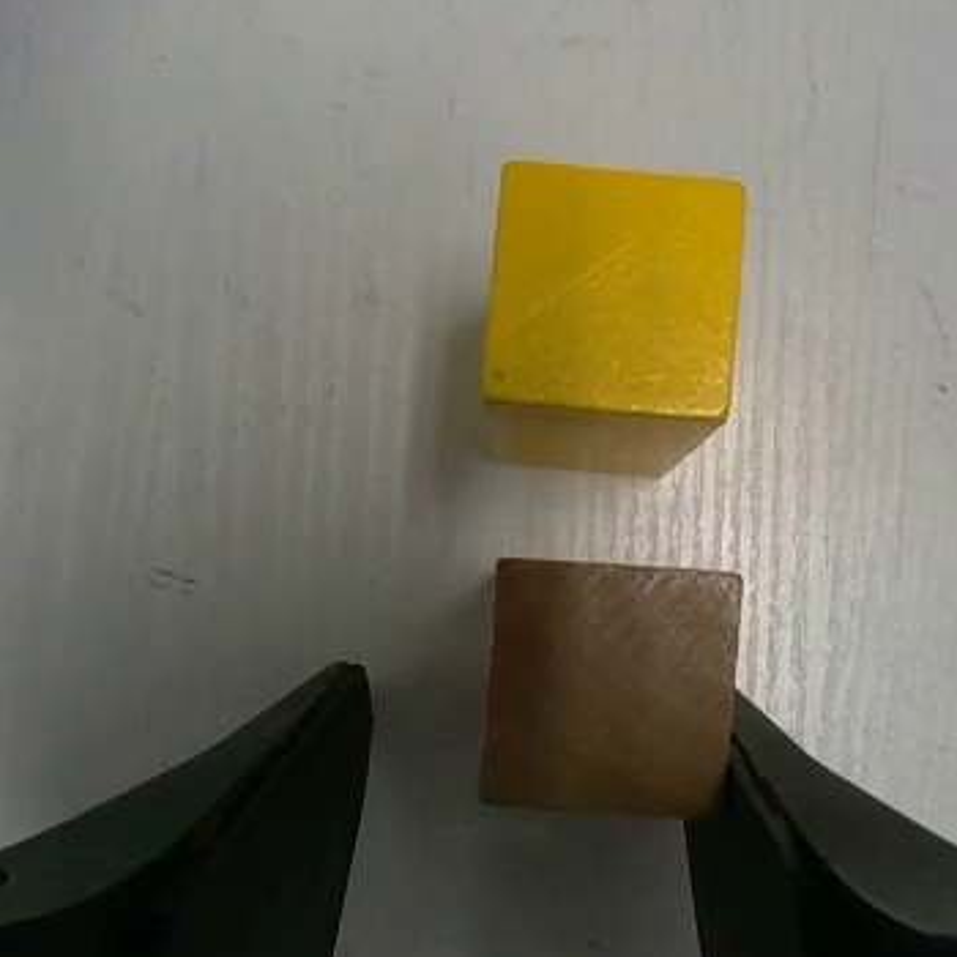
The true width of the brown block is 24 millimetres.
Measured from the camera, the brown block is 104 millimetres away.
From the lens, the painted yellow cube is about 104 millimetres away.
